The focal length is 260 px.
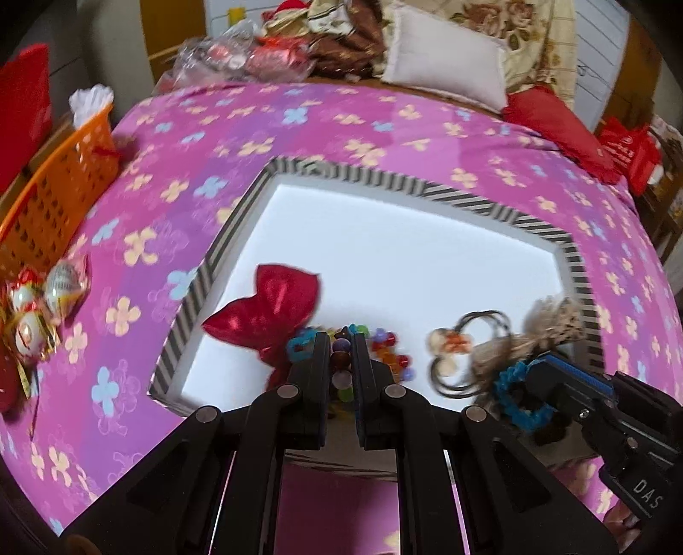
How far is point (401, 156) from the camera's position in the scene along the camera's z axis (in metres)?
0.286

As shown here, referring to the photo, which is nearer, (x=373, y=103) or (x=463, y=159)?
(x=463, y=159)

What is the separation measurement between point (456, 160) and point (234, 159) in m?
0.292

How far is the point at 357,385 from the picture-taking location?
84 mm

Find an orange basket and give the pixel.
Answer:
(55, 188)

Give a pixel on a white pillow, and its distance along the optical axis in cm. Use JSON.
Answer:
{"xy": [444, 72], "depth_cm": 54.3}

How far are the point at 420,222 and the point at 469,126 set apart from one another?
0.312 m

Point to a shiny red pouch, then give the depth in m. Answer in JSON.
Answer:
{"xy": [267, 309], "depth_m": 0.161}

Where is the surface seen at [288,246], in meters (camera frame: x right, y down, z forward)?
(-0.041, -0.027, 0.215)

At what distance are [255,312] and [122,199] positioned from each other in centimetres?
28.9

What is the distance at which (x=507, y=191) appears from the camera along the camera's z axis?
291 mm

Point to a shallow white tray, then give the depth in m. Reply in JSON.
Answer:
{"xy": [384, 239], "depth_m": 0.222}

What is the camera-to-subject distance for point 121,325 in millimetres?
170

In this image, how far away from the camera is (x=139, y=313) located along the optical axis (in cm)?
17.8

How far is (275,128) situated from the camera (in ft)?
1.099

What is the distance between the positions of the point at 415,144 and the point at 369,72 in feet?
1.702

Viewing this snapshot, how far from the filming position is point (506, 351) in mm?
149

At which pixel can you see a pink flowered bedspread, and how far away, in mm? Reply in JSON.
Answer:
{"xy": [341, 128], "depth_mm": 340}

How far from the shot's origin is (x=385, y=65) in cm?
57.5

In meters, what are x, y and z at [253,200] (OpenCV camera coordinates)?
(-0.073, -0.068, 0.212)

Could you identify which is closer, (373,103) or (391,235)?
(391,235)
